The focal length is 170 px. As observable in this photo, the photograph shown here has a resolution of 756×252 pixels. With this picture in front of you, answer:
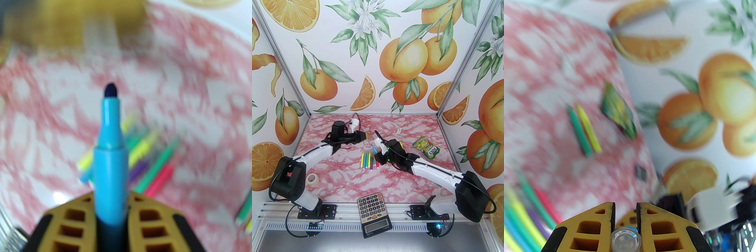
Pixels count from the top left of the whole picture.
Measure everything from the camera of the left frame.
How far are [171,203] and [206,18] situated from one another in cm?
46.9

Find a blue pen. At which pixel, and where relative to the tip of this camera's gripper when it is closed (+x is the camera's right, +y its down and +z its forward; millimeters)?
(110, 157), offset (-1, -34, -33)

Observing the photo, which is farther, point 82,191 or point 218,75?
point 218,75

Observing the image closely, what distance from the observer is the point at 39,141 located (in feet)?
0.914

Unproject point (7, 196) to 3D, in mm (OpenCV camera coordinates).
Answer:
(-239, 151, 243)

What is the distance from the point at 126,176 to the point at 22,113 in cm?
34.5

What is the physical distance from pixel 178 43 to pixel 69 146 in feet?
1.009

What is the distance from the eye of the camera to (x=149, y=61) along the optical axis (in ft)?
1.011

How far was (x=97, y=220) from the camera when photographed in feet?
0.208

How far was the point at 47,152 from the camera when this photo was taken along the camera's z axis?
0.267 m

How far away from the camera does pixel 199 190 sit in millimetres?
205

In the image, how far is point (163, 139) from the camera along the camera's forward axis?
0.245 metres

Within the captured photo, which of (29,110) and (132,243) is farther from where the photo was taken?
(29,110)

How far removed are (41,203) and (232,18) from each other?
63.5 cm

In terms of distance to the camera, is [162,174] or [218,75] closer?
[162,174]

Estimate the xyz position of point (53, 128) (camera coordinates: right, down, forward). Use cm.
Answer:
(-13.2, 0.6, 28.3)

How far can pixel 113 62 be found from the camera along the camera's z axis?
0.321m

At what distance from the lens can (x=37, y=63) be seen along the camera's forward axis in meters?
0.373
